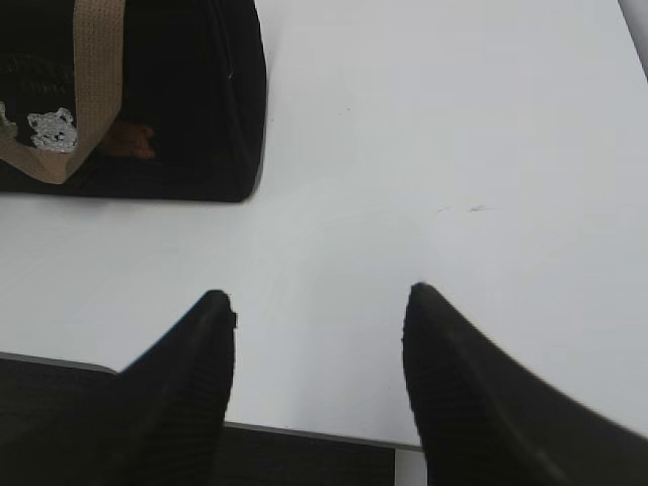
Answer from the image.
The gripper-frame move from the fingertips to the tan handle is 12 cm to the left, 6 cm up and 19 cm forward.
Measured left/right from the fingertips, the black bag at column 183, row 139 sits 9 cm to the left.
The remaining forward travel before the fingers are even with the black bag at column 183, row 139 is 23 cm.
